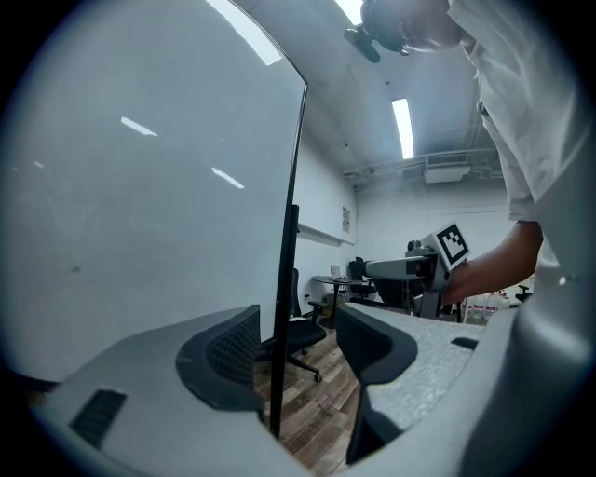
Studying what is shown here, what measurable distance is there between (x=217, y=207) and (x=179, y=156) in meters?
0.089

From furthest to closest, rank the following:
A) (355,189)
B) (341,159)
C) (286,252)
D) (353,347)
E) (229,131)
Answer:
(355,189) → (341,159) → (286,252) → (229,131) → (353,347)

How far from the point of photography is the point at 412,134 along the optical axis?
1.570 metres

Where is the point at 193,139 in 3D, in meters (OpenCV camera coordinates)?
(-0.151, -0.139, 0.148)

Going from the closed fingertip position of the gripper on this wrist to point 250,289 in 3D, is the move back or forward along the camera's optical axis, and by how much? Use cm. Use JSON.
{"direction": "forward", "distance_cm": 13.2}

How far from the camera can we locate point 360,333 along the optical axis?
6.1 centimetres

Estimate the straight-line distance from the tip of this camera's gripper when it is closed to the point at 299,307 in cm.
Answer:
153.0

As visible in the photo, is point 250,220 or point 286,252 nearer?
point 250,220

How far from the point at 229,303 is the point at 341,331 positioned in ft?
0.642

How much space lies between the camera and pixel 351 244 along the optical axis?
370.4 centimetres

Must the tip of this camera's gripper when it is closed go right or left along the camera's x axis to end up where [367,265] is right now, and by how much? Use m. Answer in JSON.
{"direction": "right", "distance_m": 0.096}

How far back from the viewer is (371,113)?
183.4 cm

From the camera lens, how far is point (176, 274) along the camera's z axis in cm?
14.4

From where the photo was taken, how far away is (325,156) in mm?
2733

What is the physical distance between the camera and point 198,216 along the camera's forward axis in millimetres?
169

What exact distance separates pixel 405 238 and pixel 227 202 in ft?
13.265

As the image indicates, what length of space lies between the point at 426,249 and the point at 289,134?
40.5cm

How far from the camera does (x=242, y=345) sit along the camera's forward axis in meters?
0.066

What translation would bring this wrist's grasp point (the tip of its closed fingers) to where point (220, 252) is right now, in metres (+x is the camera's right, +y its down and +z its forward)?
(-0.128, -0.029, 0.087)

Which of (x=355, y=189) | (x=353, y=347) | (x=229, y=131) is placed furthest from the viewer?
(x=355, y=189)

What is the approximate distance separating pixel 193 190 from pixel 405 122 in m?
2.636

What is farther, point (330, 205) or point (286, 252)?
point (330, 205)

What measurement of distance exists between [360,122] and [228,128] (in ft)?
9.738

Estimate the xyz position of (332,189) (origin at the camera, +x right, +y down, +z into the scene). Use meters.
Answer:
(0.721, -1.023, 2.915)

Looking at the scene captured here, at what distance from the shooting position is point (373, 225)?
12.066ft

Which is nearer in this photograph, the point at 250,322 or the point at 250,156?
the point at 250,322

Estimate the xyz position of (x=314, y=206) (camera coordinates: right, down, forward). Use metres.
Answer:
(0.253, -0.523, 2.370)
